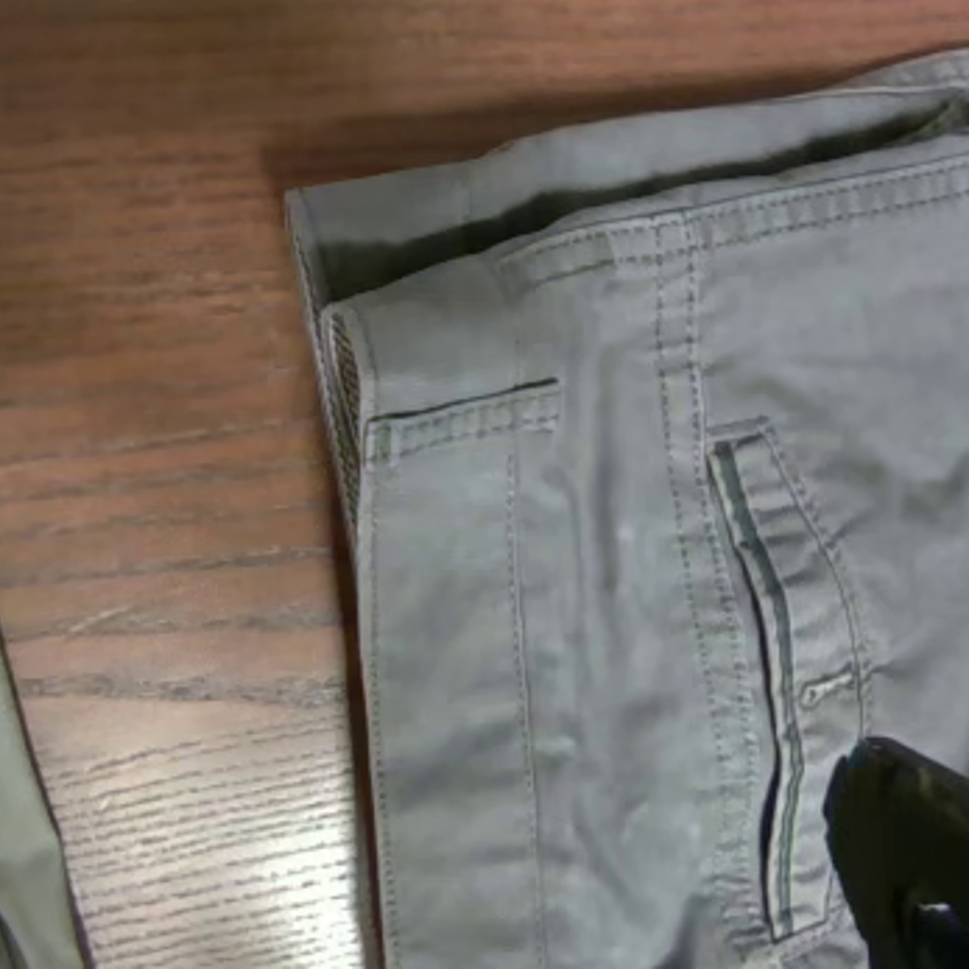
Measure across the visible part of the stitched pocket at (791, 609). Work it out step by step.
True size ≈ 12.5 cm
Opposite edges: (769, 429), (830, 908)
Size in the image = √((830 − 769)² + (908 − 429)²) = 483 px
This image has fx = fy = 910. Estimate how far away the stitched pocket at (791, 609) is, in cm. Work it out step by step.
Distance from the camera = focal length × true size ÷ size in the image = 910 × 12.5 ÷ 483 = 23.6 cm
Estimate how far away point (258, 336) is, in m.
0.215
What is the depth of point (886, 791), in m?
0.086
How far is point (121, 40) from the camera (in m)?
0.203
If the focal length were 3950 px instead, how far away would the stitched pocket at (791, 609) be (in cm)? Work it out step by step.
Distance from the camera = focal length × true size ÷ size in the image = 3950 × 12.5 ÷ 483 = 102.2 cm
